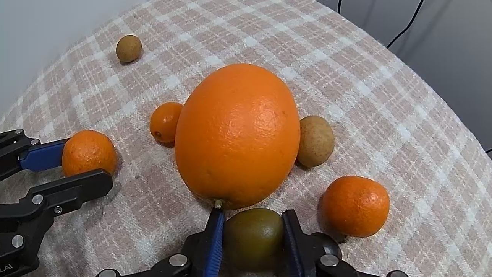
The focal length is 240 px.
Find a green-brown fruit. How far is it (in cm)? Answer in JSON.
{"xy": [253, 233], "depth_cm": 10.3}
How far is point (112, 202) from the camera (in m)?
0.132
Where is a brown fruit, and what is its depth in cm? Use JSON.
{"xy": [317, 138], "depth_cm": 12.9}
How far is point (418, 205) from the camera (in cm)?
13.4
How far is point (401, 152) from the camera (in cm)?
15.0
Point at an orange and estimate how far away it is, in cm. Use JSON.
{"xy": [237, 143], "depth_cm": 9.5}
